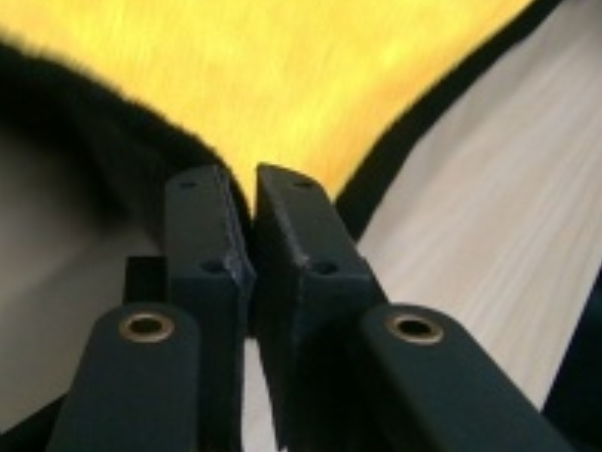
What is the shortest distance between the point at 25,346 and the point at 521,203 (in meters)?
0.194

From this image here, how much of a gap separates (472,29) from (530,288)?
0.125m

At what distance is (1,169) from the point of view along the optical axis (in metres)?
0.162

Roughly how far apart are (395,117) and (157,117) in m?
0.111

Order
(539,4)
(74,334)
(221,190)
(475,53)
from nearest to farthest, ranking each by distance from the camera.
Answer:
(221,190), (74,334), (475,53), (539,4)

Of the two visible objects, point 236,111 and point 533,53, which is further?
point 533,53

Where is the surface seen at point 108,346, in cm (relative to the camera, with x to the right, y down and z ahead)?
(-2.0, 1.2, 6.6)

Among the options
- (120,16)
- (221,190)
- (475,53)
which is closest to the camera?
(221,190)

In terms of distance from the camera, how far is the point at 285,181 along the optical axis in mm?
108

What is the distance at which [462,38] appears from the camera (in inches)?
11.78

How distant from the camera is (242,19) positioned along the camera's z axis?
0.237 metres

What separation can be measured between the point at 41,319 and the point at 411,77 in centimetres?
17.4

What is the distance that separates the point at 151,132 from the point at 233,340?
7.3 centimetres

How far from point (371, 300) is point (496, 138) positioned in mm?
221

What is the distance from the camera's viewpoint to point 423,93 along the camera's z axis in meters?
0.258

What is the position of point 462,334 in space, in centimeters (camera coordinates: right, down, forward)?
(1.7, 1.1, 7.6)

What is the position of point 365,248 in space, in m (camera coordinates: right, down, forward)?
(0.019, 0.007, 0.213)

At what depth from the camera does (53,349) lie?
0.479 ft

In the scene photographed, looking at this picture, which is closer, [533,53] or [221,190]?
[221,190]

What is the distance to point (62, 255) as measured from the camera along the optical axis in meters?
0.159

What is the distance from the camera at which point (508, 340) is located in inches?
8.82

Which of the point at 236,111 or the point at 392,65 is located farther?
the point at 392,65

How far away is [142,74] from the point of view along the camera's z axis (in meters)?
0.198
